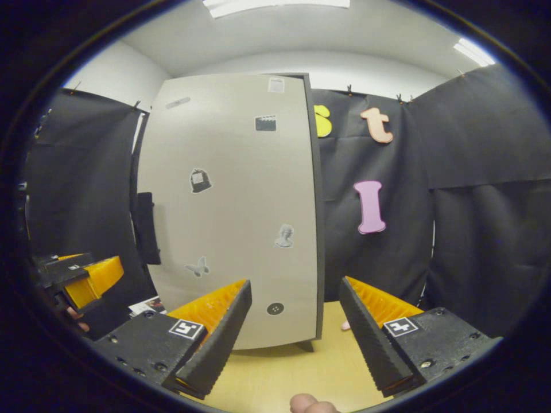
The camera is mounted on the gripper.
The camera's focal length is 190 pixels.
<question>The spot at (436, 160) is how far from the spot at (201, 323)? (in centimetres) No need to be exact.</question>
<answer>113 centimetres</answer>
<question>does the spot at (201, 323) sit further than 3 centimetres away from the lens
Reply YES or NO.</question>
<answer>YES</answer>
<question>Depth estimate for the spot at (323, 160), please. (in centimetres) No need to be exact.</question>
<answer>83 centimetres</answer>
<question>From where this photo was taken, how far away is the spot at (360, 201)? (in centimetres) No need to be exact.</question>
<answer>78 centimetres</answer>
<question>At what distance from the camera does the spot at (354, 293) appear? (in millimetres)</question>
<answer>107 millimetres</answer>
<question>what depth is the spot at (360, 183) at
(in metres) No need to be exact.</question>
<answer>0.79 metres</answer>
